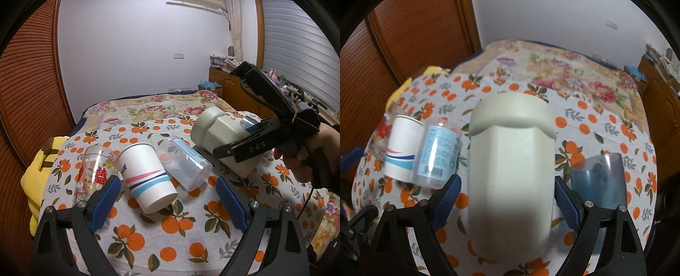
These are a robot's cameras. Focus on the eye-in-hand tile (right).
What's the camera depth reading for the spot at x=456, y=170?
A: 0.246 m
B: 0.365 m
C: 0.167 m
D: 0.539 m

C: 0.167 m

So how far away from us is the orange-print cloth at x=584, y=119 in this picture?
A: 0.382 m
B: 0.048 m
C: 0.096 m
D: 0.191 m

D: 0.191 m

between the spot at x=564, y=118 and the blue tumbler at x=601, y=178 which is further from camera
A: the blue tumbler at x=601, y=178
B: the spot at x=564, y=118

B: the spot at x=564, y=118

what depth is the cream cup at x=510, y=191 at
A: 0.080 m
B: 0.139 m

A: 0.080 m

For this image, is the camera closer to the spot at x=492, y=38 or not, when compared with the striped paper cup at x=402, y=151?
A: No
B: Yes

A: No

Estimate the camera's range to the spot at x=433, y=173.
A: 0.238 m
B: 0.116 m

B: 0.116 m

